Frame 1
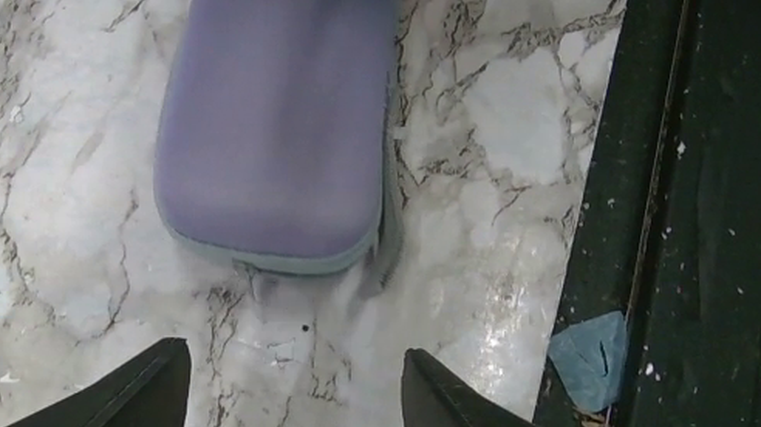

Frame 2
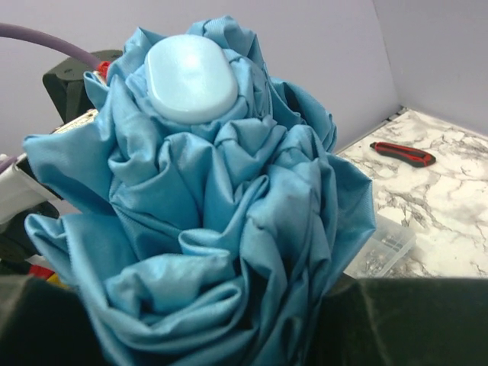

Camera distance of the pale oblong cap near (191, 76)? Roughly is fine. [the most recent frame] The z-distance from the camera to the pale oblong cap near (191, 76) is 8 centimetres.
